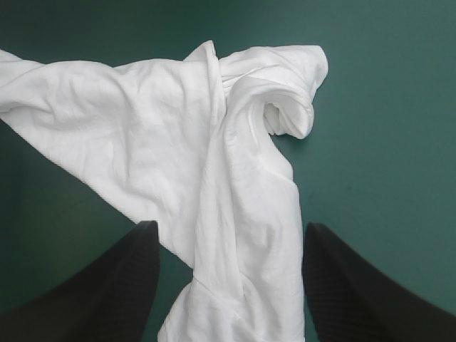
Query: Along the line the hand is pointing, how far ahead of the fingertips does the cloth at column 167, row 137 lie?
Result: 255 millimetres or so.
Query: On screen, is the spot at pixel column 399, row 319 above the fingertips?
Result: No.
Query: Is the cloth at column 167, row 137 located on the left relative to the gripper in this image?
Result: Yes.
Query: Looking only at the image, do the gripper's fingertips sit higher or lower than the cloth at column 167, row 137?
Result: In the image, the gripper's fingertips appear lower than the cloth at column 167, row 137.
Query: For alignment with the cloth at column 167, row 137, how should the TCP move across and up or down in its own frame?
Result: It's 66 millimetres to the left and 42 millimetres down in the gripper's frame.
